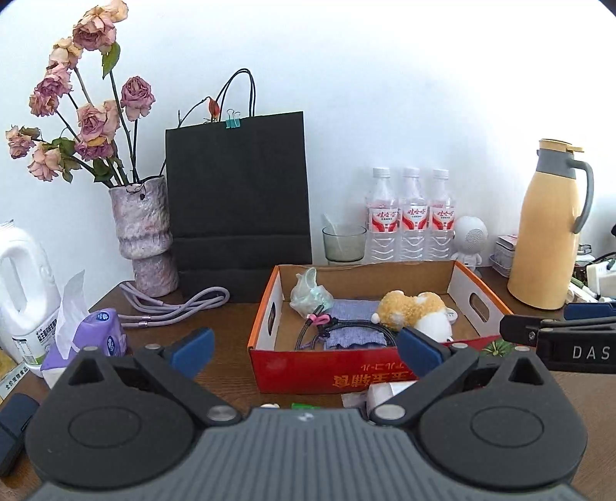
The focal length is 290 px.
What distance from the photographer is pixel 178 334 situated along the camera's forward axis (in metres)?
0.42

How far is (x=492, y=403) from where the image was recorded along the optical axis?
0.05m

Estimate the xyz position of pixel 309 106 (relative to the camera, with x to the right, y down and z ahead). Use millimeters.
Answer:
(6, -293, 505)

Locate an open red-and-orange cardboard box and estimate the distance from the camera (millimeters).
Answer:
[300,370], 288 millimeters

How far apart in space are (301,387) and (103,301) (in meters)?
0.50

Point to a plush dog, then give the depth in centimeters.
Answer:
(414,310), 37.5 centimeters

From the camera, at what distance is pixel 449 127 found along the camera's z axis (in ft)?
1.66

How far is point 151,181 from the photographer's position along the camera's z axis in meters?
0.47

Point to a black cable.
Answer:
(359, 323)

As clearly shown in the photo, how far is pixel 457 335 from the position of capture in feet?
1.26

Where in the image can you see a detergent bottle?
(23, 293)

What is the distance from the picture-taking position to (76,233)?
1.957ft

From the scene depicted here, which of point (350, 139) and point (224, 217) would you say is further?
point (350, 139)

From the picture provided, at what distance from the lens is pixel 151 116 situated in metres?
0.51

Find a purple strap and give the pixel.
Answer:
[173, 305]

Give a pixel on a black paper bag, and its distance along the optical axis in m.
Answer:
[239,200], 0.465 m

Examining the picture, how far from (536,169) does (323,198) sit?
0.44 meters

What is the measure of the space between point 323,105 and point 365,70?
0.376 feet

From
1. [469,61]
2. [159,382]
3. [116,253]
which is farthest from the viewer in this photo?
[116,253]

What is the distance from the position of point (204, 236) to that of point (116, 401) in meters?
0.46

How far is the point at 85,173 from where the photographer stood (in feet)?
1.78

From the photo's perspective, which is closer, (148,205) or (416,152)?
(148,205)

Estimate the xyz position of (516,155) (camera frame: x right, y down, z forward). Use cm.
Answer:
(49.3, -24.2, 51.4)
